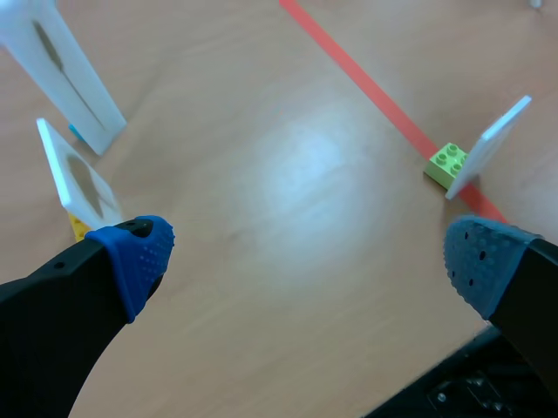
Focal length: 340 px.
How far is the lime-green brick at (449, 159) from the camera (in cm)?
30.5
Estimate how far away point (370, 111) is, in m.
0.360
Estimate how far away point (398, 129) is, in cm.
35.0
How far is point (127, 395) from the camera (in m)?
0.254
